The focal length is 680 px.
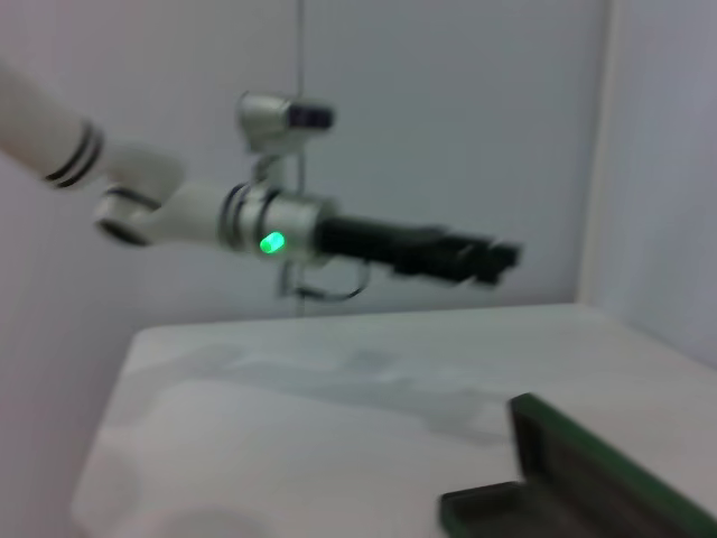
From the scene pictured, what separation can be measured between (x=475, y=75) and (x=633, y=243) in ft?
0.897

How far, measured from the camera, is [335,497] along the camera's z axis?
1.537ft

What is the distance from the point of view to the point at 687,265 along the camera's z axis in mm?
727

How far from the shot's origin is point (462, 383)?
0.659 metres

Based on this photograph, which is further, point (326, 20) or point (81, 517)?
point (326, 20)

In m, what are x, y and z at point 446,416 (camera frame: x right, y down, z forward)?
(0.070, 0.127, 0.592)

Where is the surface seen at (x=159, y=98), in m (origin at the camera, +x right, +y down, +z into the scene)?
(-0.217, -0.182, 0.718)

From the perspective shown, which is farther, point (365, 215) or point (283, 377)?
point (365, 215)

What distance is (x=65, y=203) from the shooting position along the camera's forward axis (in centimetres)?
72.7

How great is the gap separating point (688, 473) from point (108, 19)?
0.664 metres

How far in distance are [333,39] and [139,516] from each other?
0.523 m

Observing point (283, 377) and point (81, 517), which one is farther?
point (283, 377)

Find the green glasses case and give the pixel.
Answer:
[560,483]

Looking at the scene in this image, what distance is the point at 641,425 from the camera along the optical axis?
0.584 meters

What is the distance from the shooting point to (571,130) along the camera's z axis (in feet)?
2.824

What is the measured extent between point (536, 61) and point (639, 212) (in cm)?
21.7

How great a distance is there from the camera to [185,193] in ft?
1.771

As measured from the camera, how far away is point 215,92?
730mm
